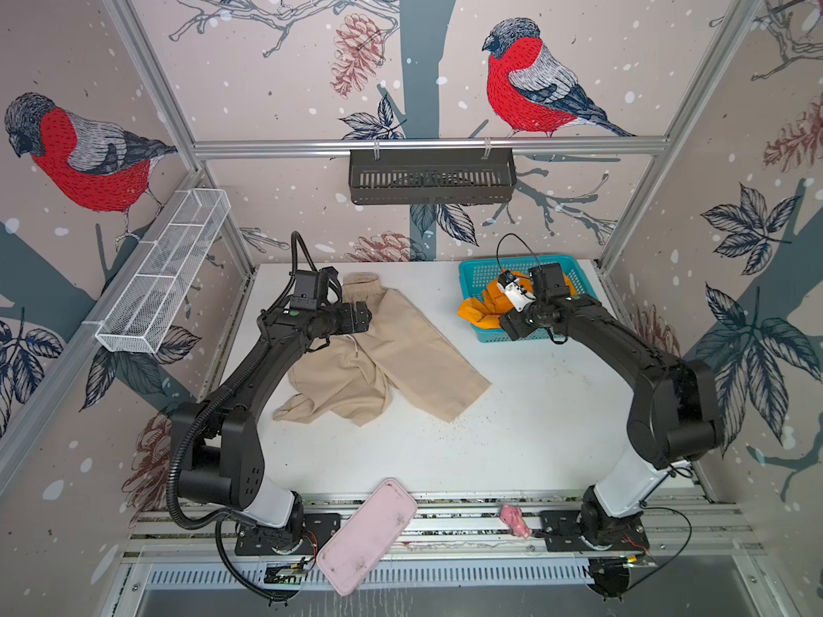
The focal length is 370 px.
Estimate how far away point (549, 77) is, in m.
0.852
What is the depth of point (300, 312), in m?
0.644
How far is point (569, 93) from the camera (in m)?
0.878
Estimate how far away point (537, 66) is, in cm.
83.8
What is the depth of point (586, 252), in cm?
121.8
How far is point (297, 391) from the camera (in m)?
0.933
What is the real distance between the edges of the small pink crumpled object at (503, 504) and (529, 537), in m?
0.070
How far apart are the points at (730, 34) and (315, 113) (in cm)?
88.8
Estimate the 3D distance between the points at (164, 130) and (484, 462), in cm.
107.0
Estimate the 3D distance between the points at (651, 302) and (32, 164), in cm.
134.7
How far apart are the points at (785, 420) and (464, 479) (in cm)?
59.3
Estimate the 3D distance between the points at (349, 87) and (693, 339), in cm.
98.8
